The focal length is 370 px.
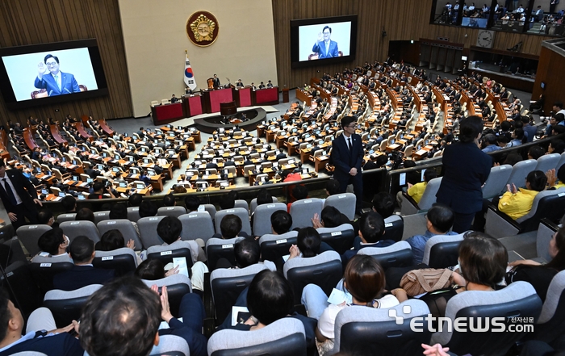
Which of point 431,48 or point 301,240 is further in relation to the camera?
point 431,48

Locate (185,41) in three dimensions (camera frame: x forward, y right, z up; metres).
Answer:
(17.83, -4.65, 6.52)

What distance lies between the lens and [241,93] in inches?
722

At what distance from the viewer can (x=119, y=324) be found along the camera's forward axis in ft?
4.61

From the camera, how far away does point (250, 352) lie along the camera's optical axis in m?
1.69

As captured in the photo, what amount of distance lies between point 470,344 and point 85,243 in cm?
284

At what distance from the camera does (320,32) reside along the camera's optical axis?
2022 centimetres

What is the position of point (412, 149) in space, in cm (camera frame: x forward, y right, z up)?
(1040, 361, 79)

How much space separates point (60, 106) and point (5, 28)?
136 inches

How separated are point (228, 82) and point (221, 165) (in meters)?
9.22

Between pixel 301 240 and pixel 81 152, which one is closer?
pixel 301 240

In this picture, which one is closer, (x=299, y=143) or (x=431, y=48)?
(x=299, y=143)

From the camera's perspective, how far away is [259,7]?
18.5 metres

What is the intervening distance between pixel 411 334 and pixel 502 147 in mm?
5252

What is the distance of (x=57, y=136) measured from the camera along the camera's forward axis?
47.1 feet

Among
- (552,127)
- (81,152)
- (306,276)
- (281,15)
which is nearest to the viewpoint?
(306,276)

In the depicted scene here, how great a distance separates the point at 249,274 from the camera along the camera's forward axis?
8.64ft

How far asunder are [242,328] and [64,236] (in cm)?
263

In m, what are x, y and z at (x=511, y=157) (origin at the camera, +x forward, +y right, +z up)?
(5.20, 3.19, 0.28)

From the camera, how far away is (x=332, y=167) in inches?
394

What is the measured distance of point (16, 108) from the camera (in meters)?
15.2

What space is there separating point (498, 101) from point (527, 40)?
17.6ft

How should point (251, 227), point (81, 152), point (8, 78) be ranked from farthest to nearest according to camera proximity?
point (8, 78)
point (81, 152)
point (251, 227)
